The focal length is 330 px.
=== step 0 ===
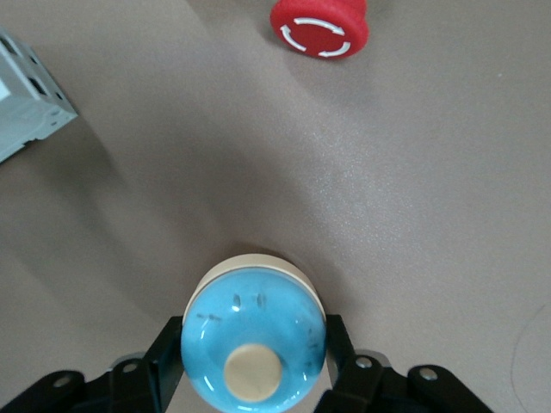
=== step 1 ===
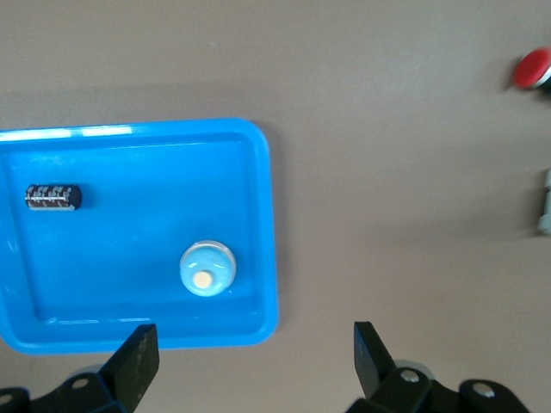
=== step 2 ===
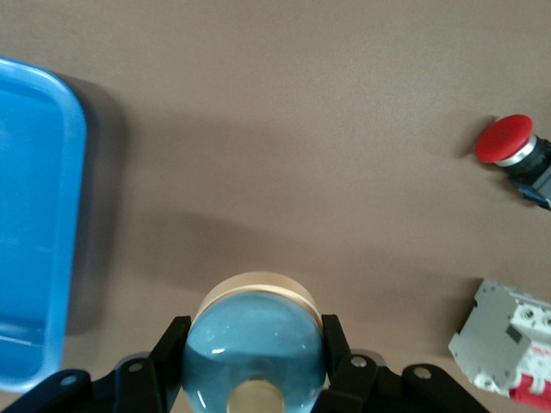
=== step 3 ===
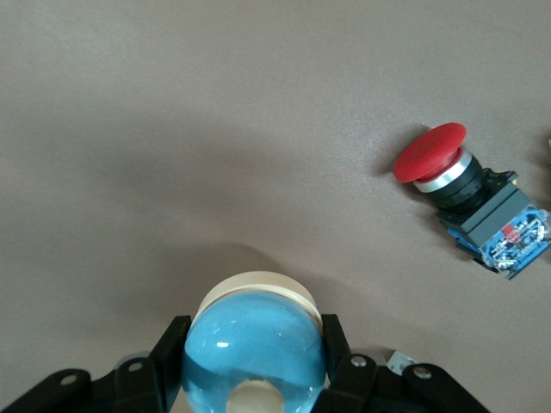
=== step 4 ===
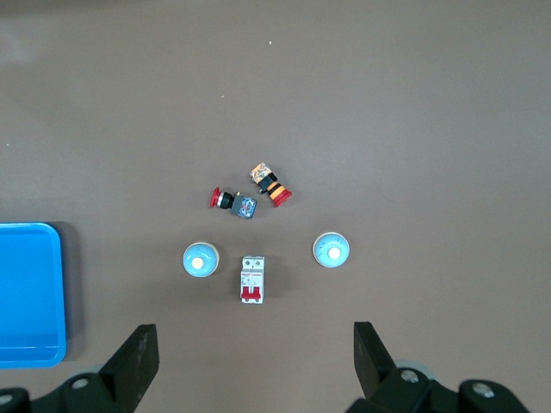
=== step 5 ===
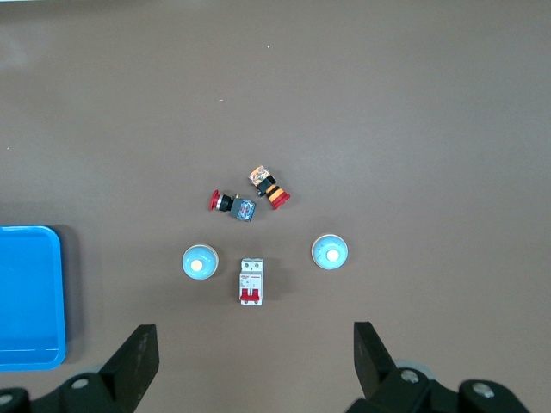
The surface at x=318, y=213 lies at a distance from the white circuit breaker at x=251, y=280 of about 0.173 meters.
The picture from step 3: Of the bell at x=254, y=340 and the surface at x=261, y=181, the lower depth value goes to the bell at x=254, y=340.
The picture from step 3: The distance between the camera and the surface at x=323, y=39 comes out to 0.172 meters.
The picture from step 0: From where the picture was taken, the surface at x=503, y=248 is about 0.160 meters away.
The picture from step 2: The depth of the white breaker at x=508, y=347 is 0.236 meters.
